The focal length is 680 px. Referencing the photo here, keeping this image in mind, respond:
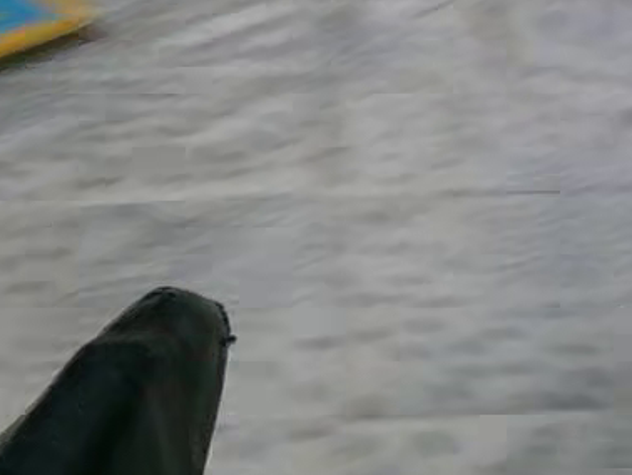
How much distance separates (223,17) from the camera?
0.355 meters

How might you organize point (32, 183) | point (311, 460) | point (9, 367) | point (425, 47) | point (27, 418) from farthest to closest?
point (425, 47) > point (32, 183) > point (9, 367) > point (311, 460) > point (27, 418)

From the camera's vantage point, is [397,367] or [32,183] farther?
[32,183]

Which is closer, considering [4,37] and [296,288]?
[296,288]

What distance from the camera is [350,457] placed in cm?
17.2

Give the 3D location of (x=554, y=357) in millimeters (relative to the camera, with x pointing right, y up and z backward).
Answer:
(70, -35, -191)

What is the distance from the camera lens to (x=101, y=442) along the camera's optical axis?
0.207 ft

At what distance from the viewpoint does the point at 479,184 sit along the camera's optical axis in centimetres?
25.0

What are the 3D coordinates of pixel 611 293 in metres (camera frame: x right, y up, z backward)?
(0.095, -0.018, -0.208)

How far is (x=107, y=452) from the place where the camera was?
0.063 m

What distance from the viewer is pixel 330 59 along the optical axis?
32.2 cm

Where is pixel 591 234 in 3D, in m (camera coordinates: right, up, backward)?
(0.097, 0.001, -0.228)

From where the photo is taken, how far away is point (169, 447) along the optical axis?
0.254 feet

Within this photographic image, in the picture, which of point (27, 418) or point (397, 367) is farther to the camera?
point (397, 367)

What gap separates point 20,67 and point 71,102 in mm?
39

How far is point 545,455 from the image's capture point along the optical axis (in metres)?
0.168

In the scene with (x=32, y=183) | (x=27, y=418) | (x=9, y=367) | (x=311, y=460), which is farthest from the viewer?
(x=32, y=183)

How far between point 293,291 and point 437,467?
0.073 meters

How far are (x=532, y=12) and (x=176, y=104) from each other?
195mm

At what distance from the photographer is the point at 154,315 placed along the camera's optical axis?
0.085 meters

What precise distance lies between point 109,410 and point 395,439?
122 mm

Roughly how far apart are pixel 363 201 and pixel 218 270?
0.058 m

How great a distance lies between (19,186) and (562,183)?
0.201 m
